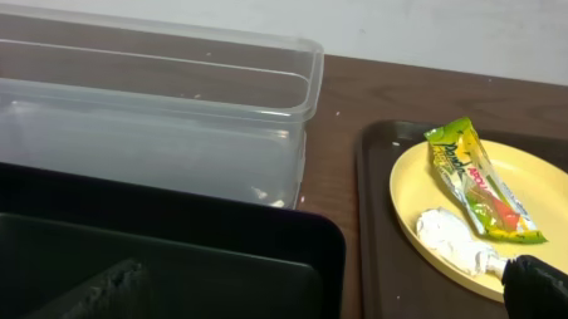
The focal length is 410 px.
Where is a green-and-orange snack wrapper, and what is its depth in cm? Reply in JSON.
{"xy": [502, 220], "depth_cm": 32.3}
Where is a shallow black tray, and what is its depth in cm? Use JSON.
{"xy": [27, 229], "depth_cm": 28.4}
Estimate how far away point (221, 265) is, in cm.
27.7
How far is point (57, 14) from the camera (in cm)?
38.9
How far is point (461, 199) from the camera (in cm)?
33.6
